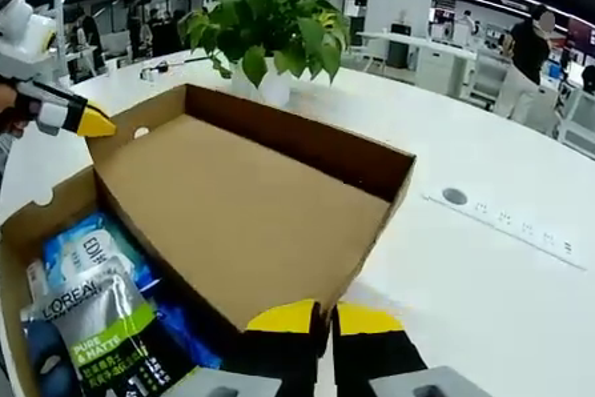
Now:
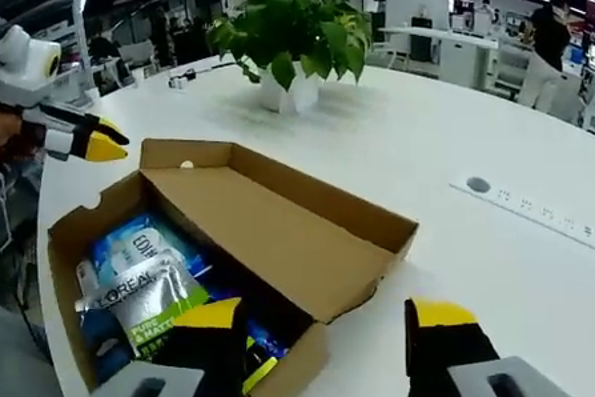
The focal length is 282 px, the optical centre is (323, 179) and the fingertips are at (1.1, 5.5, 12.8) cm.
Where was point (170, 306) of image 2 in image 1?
[115, 323]
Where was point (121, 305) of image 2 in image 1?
[65, 318]
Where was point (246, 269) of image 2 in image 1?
[193, 289]
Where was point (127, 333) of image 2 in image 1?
[69, 351]
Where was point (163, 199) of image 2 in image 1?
[111, 198]
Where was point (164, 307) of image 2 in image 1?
[108, 323]
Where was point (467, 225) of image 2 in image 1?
[442, 239]
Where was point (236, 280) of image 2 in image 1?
[183, 298]
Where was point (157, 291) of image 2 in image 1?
[101, 304]
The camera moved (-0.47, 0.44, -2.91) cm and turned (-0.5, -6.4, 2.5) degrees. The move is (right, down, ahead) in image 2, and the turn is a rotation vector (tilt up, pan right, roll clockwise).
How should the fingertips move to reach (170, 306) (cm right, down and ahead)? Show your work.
In image 1: (115, 323)
Lens distortion: too large to triangulate
Estimated depth ≈ 17.8 cm
Right of the camera ≈ -11.8 cm
Down from the camera ≈ 9.8 cm
Offset = (right, down, depth) − fingertips = (-11.8, 9.8, 17.8) − (1.1, 5.5, 12.8) = (-12.9, 4.3, 5.0) cm
Between the fingers? no
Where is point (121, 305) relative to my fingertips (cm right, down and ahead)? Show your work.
In image 1: (65, 318)
Lens distortion: too large to triangulate
Estimated depth ≈ 16.9 cm
Right of the camera ≈ -16.5 cm
Down from the camera ≈ 10.4 cm
Offset = (right, down, depth) − fingertips = (-16.5, 10.4, 16.9) − (1.1, 5.5, 12.8) = (-17.6, 4.9, 4.1) cm
Between the fingers? no
